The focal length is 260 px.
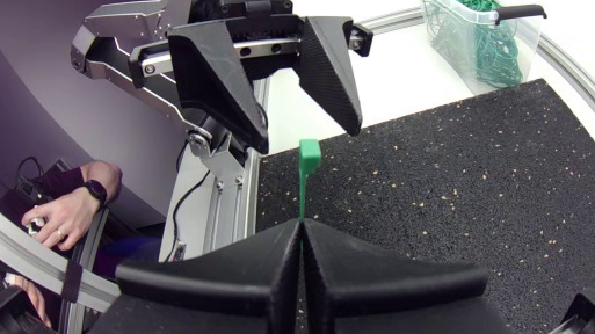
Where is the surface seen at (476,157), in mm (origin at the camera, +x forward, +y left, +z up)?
(316, -255, 11)

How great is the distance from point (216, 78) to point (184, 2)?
0.169m

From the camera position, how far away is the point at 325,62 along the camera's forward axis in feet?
0.407

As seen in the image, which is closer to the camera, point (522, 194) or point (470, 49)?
point (522, 194)

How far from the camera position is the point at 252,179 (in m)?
0.441

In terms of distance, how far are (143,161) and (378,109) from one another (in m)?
1.457

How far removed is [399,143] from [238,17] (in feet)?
1.050

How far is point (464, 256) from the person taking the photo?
25.2cm

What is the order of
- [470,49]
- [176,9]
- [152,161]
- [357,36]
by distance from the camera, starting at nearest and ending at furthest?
[357,36]
[176,9]
[470,49]
[152,161]

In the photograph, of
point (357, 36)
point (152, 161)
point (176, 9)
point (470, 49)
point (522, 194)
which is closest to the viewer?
point (357, 36)

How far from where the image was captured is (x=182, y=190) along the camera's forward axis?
21.33 inches

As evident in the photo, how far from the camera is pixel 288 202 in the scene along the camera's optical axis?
1.320 feet

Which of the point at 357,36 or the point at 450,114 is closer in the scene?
the point at 357,36

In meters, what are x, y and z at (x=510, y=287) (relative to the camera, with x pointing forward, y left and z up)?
(0.203, -0.240, -0.141)

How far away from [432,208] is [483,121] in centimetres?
18.0

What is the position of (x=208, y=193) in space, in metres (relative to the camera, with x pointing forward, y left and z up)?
(0.503, 0.177, -0.053)

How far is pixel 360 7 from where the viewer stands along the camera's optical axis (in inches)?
23.98

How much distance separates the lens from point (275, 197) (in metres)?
0.417

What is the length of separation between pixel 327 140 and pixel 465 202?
0.245 m

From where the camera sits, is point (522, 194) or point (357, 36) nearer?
point (357, 36)

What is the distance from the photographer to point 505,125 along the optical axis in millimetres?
319

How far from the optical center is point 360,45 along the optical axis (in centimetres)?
17.2

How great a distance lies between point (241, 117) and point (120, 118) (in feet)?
5.183
